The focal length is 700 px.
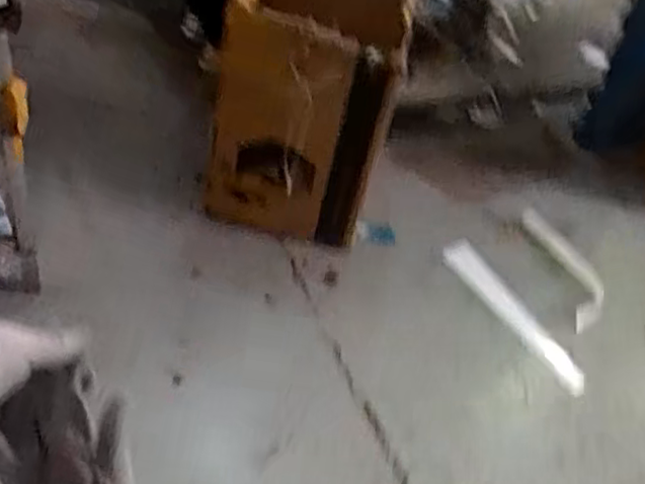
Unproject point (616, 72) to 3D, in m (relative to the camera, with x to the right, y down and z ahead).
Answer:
(0.884, -0.511, 2.143)

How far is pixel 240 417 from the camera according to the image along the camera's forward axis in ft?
4.912

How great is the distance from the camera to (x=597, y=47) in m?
2.211

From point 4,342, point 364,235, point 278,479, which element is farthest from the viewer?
point 364,235

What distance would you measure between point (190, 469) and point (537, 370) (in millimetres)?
874

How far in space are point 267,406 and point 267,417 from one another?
2.5 cm

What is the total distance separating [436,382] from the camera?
174.3 centimetres

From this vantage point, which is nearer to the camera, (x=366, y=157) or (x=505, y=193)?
(x=366, y=157)

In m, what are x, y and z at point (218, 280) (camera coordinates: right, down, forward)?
(-0.268, 0.100, 1.798)

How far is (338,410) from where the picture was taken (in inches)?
59.86

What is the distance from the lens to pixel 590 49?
2.236 m

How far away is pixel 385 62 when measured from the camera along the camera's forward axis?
1.522m

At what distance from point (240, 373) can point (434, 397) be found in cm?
49.6

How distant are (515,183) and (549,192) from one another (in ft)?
0.342

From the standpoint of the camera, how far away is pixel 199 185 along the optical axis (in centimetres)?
202.0

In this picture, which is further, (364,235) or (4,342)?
(364,235)

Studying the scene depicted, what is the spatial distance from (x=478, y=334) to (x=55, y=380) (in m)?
1.447

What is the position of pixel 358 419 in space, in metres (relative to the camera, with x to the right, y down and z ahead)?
(0.078, 0.382, 1.508)

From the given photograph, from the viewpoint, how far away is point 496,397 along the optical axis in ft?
5.665

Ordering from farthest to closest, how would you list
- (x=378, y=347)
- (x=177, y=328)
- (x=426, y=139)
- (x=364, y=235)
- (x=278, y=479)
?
(x=426, y=139), (x=364, y=235), (x=378, y=347), (x=177, y=328), (x=278, y=479)

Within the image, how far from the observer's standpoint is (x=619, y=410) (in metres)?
1.655

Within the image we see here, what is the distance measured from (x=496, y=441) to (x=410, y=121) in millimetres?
996

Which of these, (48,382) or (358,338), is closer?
(48,382)
